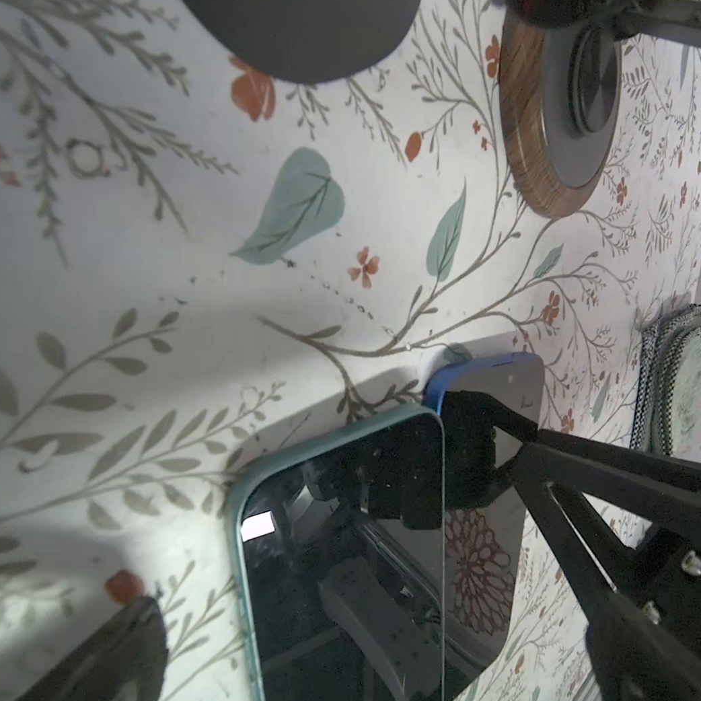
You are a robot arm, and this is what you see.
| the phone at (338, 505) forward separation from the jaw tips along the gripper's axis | 3 centimeters |
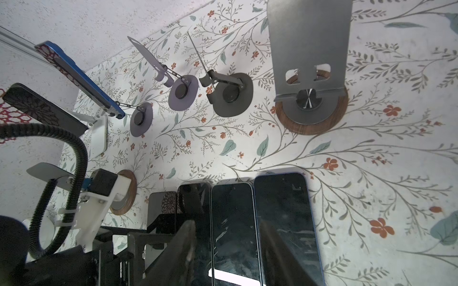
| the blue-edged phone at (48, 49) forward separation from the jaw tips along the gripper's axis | 21 centimeters |
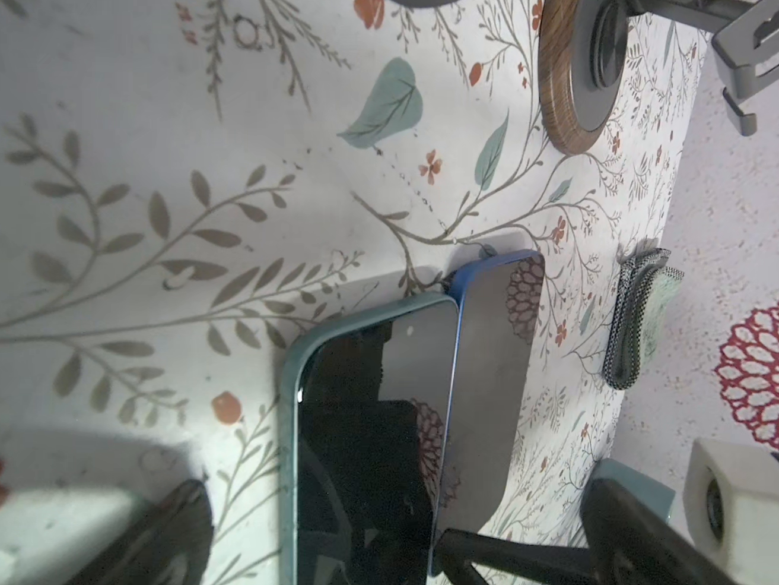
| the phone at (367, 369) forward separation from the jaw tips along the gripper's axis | 3 centimeters |
